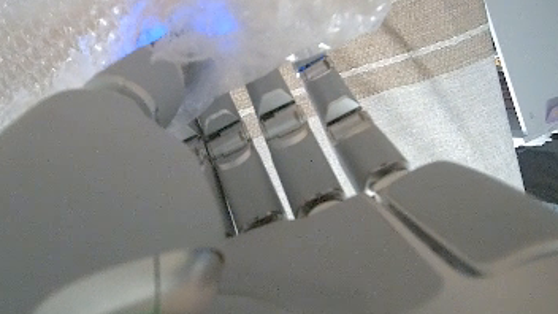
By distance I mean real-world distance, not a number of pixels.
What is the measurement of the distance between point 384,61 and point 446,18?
0.466 ft

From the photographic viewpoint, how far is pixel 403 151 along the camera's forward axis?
2.499ft

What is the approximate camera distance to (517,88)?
145.8cm

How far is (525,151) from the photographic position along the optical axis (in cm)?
168.1

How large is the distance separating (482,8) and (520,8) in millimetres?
860

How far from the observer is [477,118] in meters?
0.774

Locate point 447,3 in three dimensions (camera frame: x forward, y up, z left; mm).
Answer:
(734, 279, -326)

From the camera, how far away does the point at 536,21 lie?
1437 millimetres

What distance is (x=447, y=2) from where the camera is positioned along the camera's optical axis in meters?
0.733

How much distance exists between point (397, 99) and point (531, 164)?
1296 millimetres

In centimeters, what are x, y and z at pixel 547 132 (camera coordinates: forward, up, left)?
(151.1, 9.4, -101.3)

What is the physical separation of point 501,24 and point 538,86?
26.4 cm

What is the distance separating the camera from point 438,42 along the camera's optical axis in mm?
741

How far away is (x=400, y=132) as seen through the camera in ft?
2.473

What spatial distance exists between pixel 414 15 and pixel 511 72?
93.0 centimetres

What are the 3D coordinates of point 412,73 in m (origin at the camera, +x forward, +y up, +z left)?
(0.742, 0.155, -0.261)

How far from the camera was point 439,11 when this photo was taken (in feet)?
2.406
